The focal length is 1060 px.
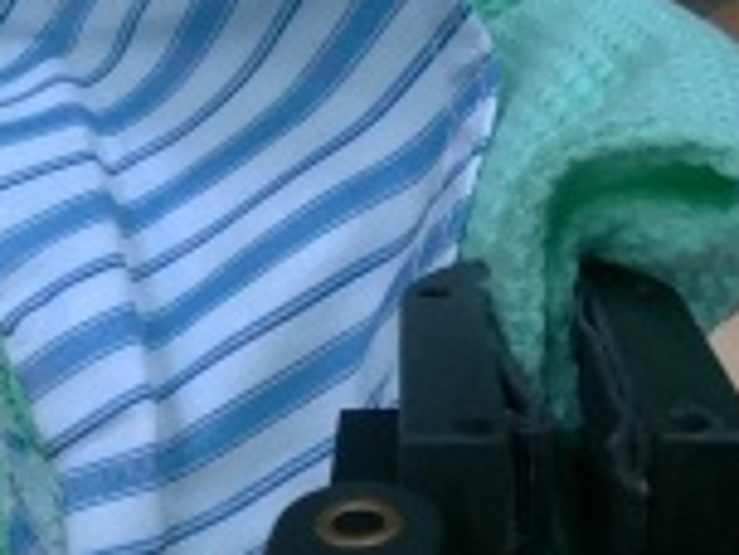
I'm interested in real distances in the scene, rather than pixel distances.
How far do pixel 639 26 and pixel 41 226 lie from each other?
0.069 meters

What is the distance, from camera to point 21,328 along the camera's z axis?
0.108 m

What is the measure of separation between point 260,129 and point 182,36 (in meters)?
0.013

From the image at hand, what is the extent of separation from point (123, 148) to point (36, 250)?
1.5 cm

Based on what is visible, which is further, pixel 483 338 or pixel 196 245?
pixel 196 245

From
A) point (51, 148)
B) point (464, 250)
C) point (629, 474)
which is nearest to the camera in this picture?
point (629, 474)

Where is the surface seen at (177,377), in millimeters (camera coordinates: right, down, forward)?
(-20, 11, 113)

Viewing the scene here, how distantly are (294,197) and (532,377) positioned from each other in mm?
37

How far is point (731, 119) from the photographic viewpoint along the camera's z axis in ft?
0.310

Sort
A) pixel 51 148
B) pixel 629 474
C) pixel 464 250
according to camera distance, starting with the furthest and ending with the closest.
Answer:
pixel 51 148, pixel 464 250, pixel 629 474

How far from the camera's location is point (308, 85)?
0.375 ft

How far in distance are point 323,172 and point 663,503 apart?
0.056 meters

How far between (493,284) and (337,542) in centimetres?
3.6

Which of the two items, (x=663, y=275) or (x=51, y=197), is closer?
(x=663, y=275)

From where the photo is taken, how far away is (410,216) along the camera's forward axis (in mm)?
113

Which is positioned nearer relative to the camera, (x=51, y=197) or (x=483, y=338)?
(x=483, y=338)

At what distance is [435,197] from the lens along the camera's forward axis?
11.0cm

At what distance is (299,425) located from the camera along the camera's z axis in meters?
0.115

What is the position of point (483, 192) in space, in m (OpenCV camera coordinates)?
(0.011, -0.008, 0.099)

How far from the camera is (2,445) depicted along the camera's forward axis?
0.452 ft

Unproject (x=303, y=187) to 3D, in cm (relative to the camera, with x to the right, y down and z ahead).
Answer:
(-0.7, -1.0, 11.7)

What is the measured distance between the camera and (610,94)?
98 mm

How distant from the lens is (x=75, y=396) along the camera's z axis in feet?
0.351
